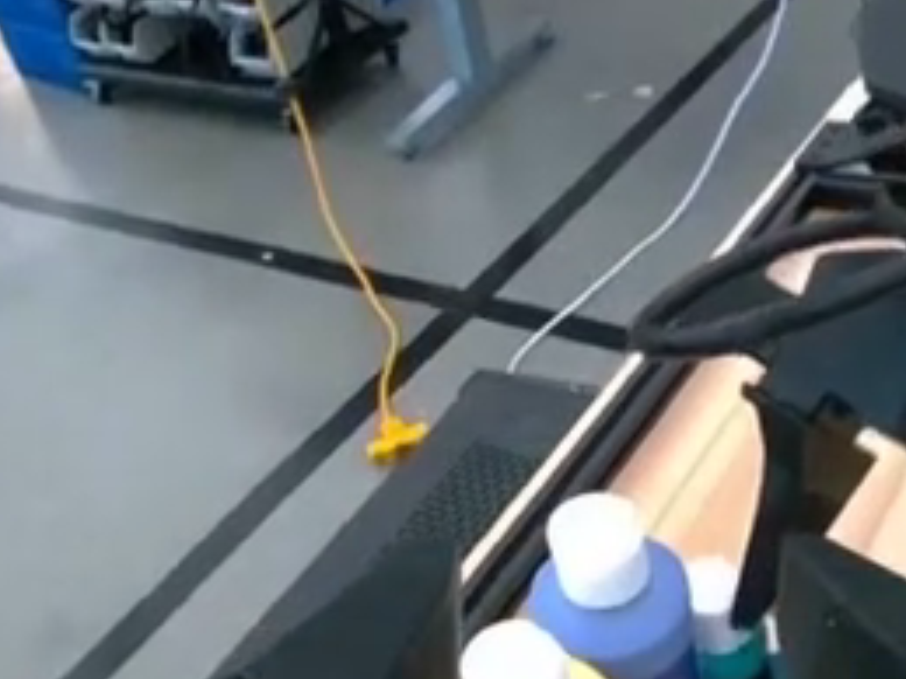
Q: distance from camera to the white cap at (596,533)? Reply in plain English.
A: About 32.4 centimeters.
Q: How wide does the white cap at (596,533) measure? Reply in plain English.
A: My estimate is 2.7 centimeters.
